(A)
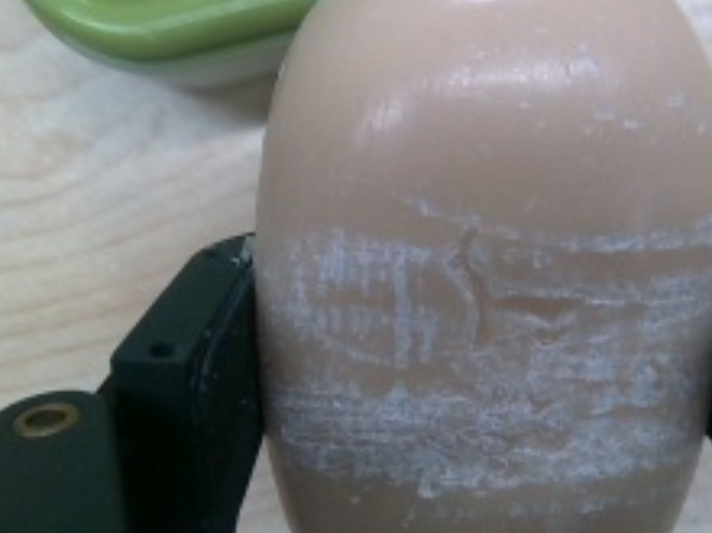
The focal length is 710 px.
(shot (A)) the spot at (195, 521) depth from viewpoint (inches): 2.8
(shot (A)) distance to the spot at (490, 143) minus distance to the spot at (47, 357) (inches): -3.1
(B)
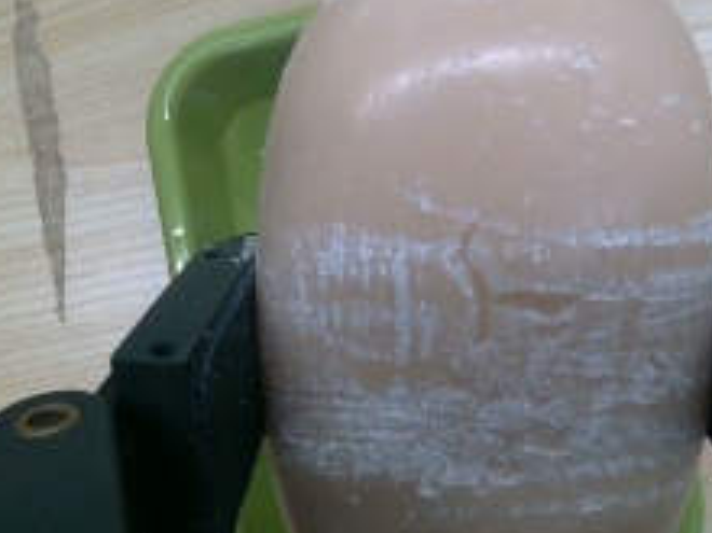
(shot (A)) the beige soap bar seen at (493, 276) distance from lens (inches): 2.7
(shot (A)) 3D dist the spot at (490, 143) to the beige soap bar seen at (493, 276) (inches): 0.5
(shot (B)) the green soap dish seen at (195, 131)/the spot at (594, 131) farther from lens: green soap dish seen at (195, 131)
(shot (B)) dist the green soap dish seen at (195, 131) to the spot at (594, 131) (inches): 4.3
